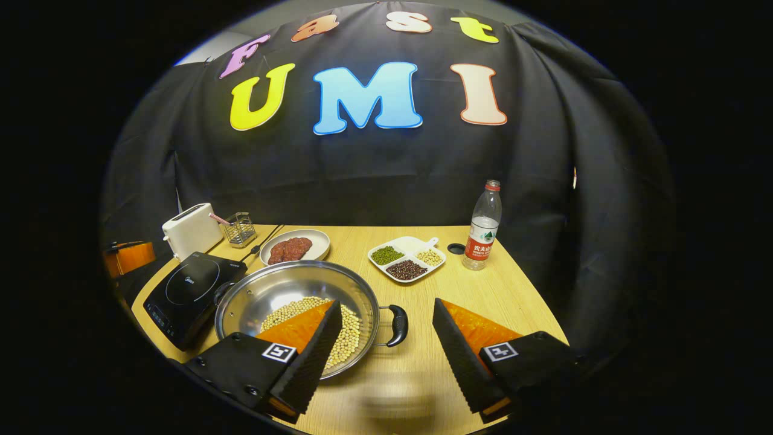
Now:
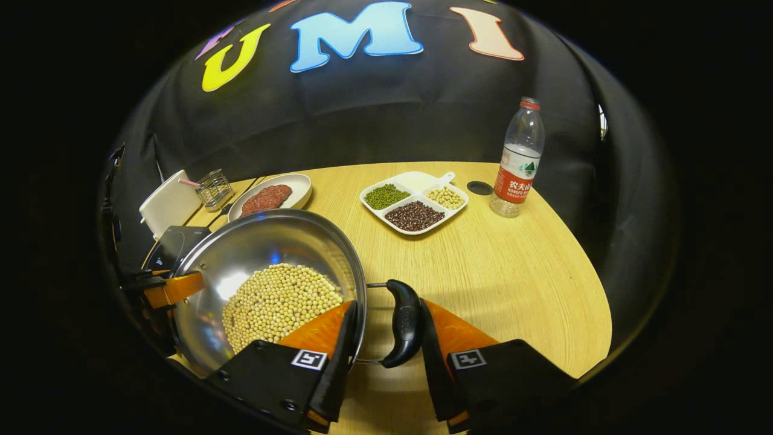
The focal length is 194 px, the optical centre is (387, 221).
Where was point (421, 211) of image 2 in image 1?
[411, 267]
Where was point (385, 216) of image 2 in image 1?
[386, 270]
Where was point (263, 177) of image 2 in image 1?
[284, 225]
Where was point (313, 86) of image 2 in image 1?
[332, 151]
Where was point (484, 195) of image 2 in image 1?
[459, 254]
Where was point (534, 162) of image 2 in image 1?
[491, 231]
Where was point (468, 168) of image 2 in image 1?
[450, 232]
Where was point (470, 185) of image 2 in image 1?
[450, 246]
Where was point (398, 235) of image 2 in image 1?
[395, 282]
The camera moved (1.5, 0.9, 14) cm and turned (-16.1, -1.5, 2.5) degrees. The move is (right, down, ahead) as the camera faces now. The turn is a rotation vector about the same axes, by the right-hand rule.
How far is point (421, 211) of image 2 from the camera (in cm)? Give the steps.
Match in image 1: (411, 267)
Lens distortion: small
Corrected for the turn = (411, 267) rotated by (16.1, 1.5, -2.5) degrees = (416, 211)
Shift in x = 416 − 421 = -5 px, too small to triangulate
Estimated depth ≈ 30.3 cm
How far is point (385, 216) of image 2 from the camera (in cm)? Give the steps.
Match in image 1: (386, 270)
Lens distortion: too large to triangulate
Estimated depth ≈ 29.9 cm
